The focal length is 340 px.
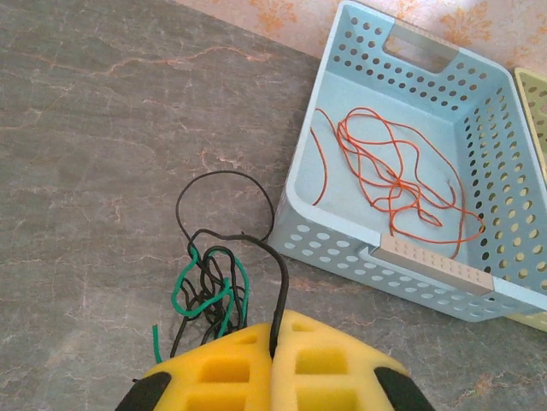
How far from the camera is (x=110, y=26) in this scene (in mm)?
368

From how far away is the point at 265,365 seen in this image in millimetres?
66

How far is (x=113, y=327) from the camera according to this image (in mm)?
218

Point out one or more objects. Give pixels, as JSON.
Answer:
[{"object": "black cable", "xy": [284, 282]}]

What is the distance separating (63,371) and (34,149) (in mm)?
173

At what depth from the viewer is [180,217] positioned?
0.890 ft

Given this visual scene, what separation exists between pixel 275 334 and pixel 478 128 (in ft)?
1.342

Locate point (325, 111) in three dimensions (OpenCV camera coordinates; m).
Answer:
(0.063, -0.107, 0.380)

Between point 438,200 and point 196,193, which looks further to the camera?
point 438,200

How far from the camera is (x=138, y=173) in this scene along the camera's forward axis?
282 mm

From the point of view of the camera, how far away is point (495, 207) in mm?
319

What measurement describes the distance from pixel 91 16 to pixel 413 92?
386mm

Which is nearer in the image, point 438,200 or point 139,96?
point 139,96

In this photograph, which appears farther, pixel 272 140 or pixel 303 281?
pixel 272 140

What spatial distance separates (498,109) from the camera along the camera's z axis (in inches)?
14.35

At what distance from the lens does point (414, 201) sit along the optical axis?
333mm

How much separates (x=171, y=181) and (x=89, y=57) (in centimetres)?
16.9

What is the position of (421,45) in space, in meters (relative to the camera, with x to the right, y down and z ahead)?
(0.172, -0.181, 0.377)
